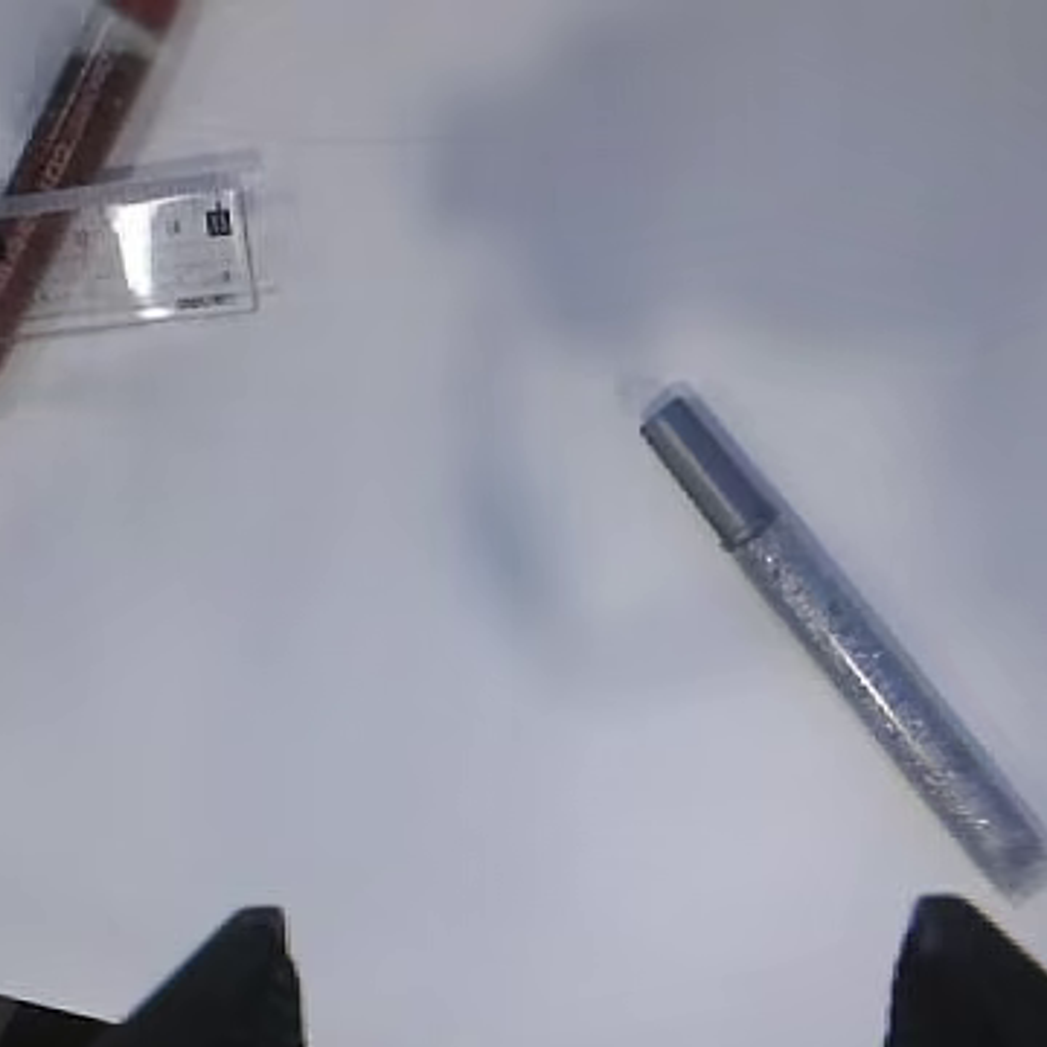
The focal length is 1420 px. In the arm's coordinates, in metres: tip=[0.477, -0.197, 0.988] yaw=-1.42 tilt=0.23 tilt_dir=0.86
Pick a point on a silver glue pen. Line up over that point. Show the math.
Silver glue pen: at (853, 647)
Spot straight below the gripper: (703, 538)
Gap right in the picture ≈ 0.032 m
Gap up in the picture ≈ -0.020 m
Picture right, in the arm's axes = (cos(yaw), sin(yaw)) = (cos(-1.42), sin(-1.42)) = (0.150, -0.989)
Picture up, in the arm's axes = (-sin(yaw), cos(yaw)) = (0.989, 0.150)
Move = gap right × picture right + gap up × picture up = 0.032 × (0.150, -0.989) + (-0.020) × (0.989, 0.150) = (-0.015, -0.035) m
New position = tip + move = (0.477, -0.197) + (-0.015, -0.035) = (0.462, -0.232) m
Length of the move = √((-0.015)² + (-0.035)²) = 0.038 m
Lined up before the move (within 0.02 m)? 0.038 ≥ 0.02, so no
